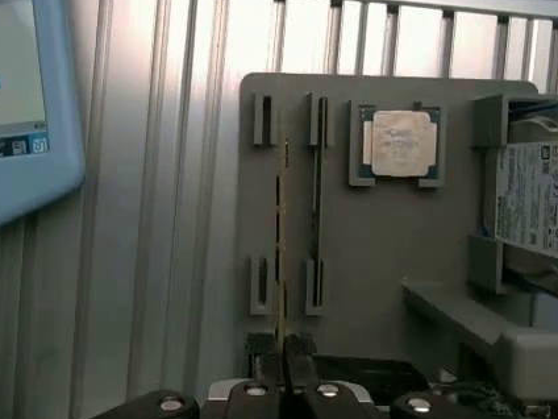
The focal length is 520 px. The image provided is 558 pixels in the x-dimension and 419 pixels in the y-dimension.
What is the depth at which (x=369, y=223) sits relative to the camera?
365mm

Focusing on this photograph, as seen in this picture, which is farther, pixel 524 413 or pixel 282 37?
pixel 282 37

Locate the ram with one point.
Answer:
[280,241]

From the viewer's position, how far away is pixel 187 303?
1.189 feet

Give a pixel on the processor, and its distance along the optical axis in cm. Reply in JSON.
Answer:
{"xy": [400, 142], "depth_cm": 34.9}

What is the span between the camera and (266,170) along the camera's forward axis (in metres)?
0.356

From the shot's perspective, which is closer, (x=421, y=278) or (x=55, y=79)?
(x=55, y=79)

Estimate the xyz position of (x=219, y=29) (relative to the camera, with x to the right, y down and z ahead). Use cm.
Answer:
(-4.2, -12.5, 35.3)

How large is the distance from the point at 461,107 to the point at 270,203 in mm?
149

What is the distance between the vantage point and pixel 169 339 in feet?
1.192

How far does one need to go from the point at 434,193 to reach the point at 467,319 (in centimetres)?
10.4

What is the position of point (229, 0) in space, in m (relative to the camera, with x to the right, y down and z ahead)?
(-0.034, -0.145, 0.351)

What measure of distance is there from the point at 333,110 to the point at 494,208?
0.125 meters

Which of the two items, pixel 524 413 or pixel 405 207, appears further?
pixel 405 207

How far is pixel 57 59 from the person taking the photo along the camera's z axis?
0.310m

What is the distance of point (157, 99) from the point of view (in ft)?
1.159

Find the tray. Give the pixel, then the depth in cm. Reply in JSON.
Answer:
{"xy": [403, 254], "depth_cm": 36.9}

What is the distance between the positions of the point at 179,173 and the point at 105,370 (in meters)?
0.148

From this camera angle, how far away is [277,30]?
358mm

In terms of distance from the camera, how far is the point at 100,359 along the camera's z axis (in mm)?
360
